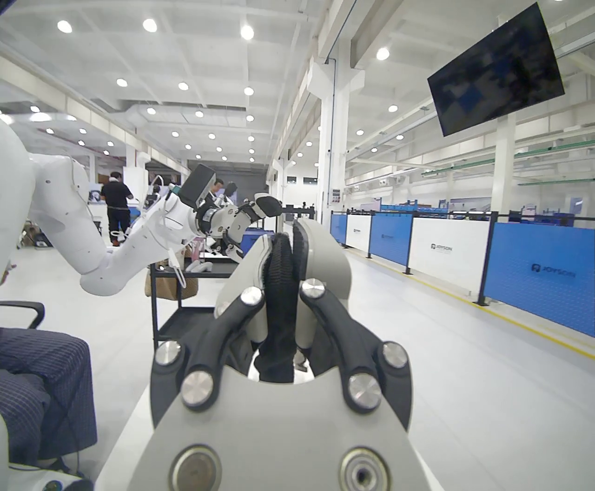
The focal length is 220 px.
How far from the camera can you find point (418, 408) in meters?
1.22

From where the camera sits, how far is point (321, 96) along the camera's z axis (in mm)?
4654

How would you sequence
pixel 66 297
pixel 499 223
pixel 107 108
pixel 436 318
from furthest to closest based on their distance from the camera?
pixel 107 108 > pixel 499 223 > pixel 436 318 > pixel 66 297

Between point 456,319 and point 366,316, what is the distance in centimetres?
106.1

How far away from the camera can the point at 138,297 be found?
2020mm

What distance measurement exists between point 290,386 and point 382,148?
767.4cm

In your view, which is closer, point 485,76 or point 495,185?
point 485,76

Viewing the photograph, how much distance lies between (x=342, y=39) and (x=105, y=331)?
5795mm

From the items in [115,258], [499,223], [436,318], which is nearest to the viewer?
[115,258]

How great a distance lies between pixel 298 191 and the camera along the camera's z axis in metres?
6.58

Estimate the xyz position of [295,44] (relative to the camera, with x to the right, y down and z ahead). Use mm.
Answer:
(196, -3806, 4240)

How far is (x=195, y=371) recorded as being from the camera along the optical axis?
0.06 meters

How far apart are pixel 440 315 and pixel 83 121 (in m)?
7.81

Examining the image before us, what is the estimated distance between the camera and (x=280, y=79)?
5.08m

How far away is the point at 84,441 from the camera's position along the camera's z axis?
67.8 centimetres

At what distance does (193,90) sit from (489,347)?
6877mm

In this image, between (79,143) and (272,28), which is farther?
(79,143)

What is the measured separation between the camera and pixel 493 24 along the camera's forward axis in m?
3.08

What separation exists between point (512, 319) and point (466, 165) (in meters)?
3.67

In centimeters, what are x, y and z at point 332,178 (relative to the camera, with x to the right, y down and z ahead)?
(103.2, -132.5, 504.4)

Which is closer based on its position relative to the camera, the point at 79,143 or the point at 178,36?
the point at 178,36

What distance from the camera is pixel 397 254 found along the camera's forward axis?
421.0 centimetres

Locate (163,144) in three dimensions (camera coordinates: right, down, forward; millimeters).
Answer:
(-3676, -2788, 6634)
